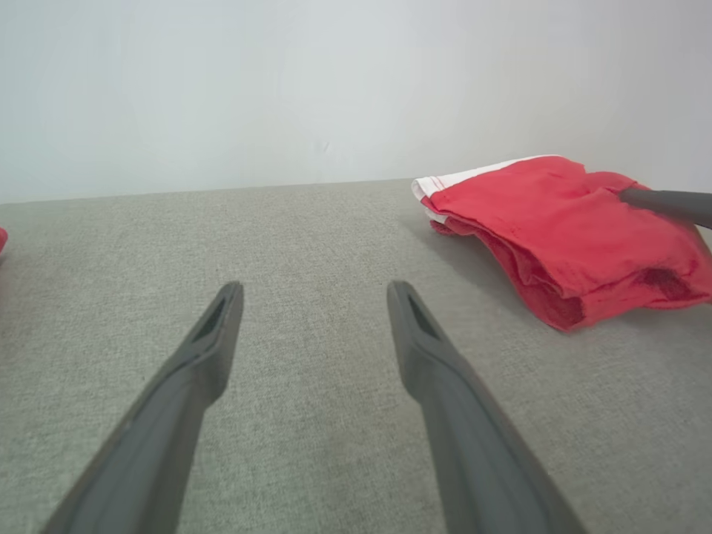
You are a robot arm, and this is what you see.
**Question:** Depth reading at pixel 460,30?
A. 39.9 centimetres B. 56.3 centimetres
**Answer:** B. 56.3 centimetres

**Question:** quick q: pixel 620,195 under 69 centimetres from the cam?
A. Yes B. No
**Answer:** A. Yes

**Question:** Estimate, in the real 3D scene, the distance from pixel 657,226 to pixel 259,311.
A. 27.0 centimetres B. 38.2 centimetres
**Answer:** A. 27.0 centimetres

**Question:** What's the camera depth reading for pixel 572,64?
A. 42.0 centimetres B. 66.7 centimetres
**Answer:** B. 66.7 centimetres

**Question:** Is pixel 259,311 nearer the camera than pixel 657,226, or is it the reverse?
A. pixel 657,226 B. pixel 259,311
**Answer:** B. pixel 259,311

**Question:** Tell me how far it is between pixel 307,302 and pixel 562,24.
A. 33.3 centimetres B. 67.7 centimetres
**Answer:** B. 67.7 centimetres

